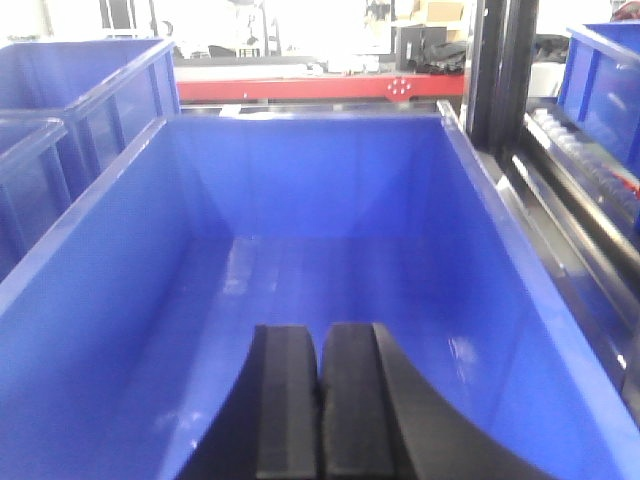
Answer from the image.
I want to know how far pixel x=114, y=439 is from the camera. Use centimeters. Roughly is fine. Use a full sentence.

Pixel x=114, y=439 lies at roughly 41 cm from the camera.

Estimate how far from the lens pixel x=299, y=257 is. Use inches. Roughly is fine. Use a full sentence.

In camera coordinates, pixel x=299, y=257 has a depth of 25 in.

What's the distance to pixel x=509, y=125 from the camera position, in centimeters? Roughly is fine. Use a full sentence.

From the lens, pixel x=509, y=125 is about 94 cm away.

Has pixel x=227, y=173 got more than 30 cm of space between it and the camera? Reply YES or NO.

YES

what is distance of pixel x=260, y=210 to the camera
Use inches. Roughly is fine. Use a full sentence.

From where the picture was taken, pixel x=260, y=210 is about 25 in away.

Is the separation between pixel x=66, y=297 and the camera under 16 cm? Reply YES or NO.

NO

